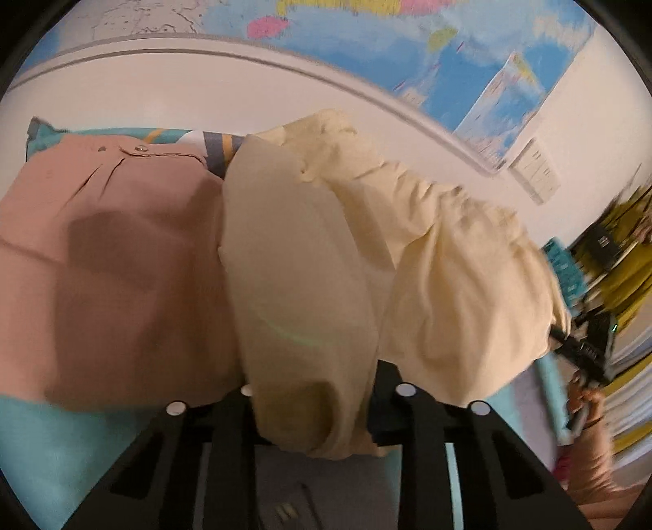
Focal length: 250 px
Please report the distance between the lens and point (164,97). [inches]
Its depth is about 6.3 in.

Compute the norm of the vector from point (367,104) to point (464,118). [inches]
5.9 in

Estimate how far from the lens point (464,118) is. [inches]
That's 10.1 in.

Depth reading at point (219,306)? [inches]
Its depth is about 4.9 in.

